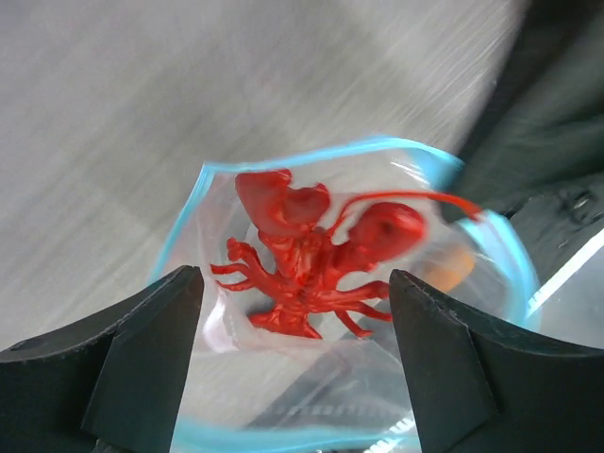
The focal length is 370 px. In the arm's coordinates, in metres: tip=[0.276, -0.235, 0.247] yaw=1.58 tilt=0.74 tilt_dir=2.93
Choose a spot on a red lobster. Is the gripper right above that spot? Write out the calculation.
Red lobster: pixel (286, 214)
Going straight down, the gripper lands at: (276, 247)
Error right in the picture: about 0.002 m
Error up in the picture: about 0.021 m
Picture right, in the arm's axes = (cos(yaw), sin(yaw)) = (cos(1.58), sin(1.58)) = (-0.009, 1.000)
Picture up, in the arm's axes = (-sin(yaw), cos(yaw)) = (-1.000, -0.009)
Move = error right * picture right + error up * picture up = 0.002 * (-0.009, 1.000) + 0.021 * (-1.000, -0.009) = (-0.021, 0.002) m
New position = tip + move = (0.276, -0.235) + (-0.021, 0.002) = (0.255, -0.233) m
Length of the move = sqrt((-0.021)^2 + 0.002^2) = 0.021 m
Lined up (within 0.02 m)? 0.021 >= 0.02, so no
